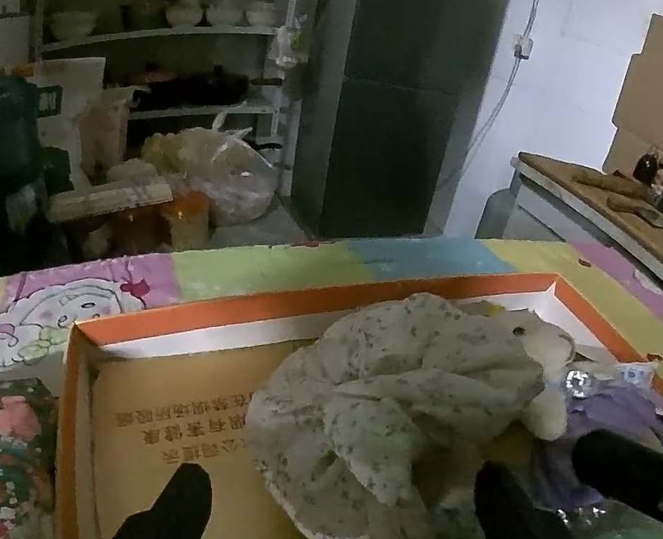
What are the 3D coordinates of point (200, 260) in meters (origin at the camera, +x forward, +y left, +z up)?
(0.288, 0.088, 0.008)

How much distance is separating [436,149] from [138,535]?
2117 millimetres

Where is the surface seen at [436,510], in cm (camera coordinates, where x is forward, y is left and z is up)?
(12.3, -3.4, -7.7)

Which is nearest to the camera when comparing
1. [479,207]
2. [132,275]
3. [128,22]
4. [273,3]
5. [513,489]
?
[513,489]

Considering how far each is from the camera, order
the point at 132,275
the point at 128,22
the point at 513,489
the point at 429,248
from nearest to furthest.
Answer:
1. the point at 513,489
2. the point at 132,275
3. the point at 429,248
4. the point at 128,22

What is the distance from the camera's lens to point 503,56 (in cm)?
174.1

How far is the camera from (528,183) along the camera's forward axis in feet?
3.52

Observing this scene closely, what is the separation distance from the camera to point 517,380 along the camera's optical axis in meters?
0.11

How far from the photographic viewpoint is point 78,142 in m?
0.99

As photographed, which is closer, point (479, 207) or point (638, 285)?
point (638, 285)

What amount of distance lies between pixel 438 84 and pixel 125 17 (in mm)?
1346

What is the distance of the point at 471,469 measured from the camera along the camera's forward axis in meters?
0.13

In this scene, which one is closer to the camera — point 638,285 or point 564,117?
point 638,285

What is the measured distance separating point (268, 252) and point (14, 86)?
690 mm

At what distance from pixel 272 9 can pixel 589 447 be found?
1.89 m

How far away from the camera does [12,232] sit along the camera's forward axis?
65.7cm

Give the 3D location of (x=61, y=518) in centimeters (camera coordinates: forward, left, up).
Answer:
(9.7, 8.3, -6.9)

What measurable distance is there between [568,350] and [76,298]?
0.865 feet

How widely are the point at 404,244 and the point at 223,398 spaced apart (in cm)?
21.1

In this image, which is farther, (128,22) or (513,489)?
(128,22)

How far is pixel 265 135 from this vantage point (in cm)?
183.3

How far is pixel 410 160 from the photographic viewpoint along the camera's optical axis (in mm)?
1985

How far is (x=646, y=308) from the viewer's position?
1.108 feet
